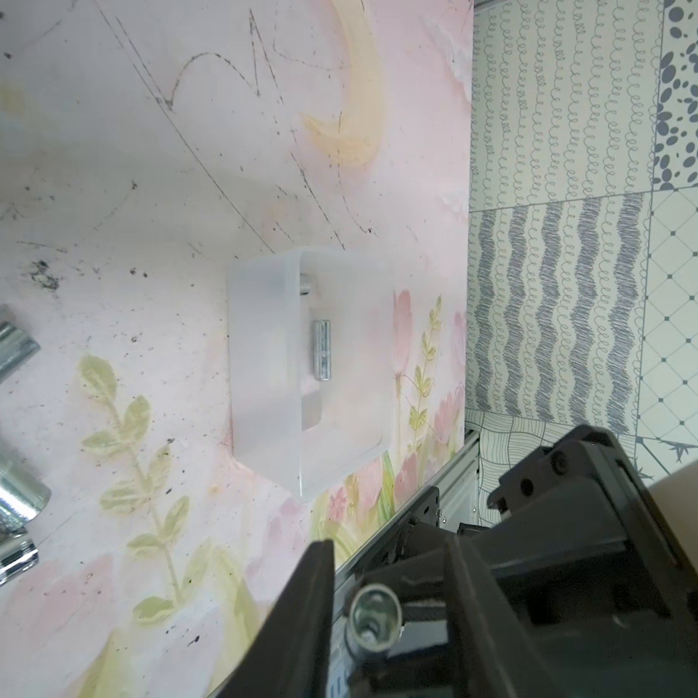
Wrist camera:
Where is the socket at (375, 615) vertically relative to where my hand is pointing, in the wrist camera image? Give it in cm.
That's 0.9 cm down, gripper frame.
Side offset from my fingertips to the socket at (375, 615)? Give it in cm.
Roughly 0.3 cm to the left for the socket at (375, 615).
